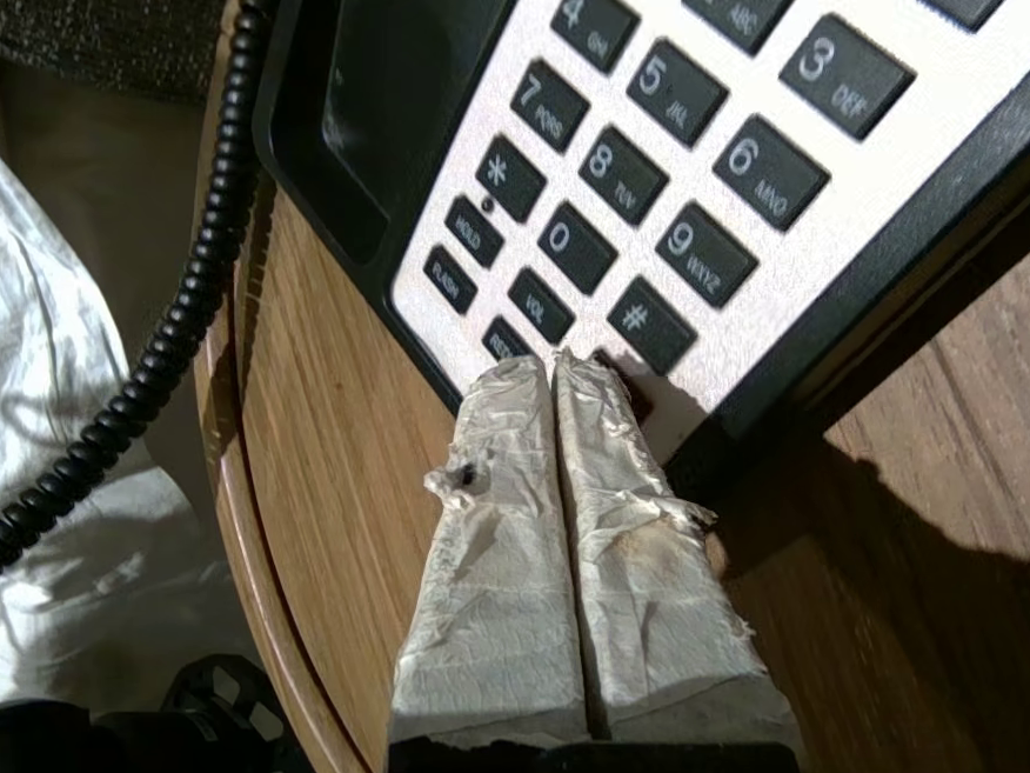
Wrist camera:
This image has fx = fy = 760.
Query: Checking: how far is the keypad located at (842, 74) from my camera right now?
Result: 9.7 cm
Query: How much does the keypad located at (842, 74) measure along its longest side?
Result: 1.4 cm
